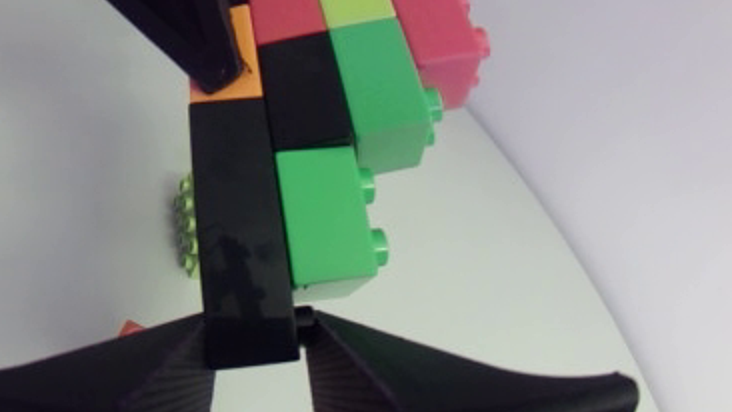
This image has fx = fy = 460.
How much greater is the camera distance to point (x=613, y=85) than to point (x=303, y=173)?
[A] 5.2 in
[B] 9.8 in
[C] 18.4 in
C

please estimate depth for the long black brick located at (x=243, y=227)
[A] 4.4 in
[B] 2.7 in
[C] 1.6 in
A

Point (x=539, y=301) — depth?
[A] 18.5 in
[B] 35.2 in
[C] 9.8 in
A

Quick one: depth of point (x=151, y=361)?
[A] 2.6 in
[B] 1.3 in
A

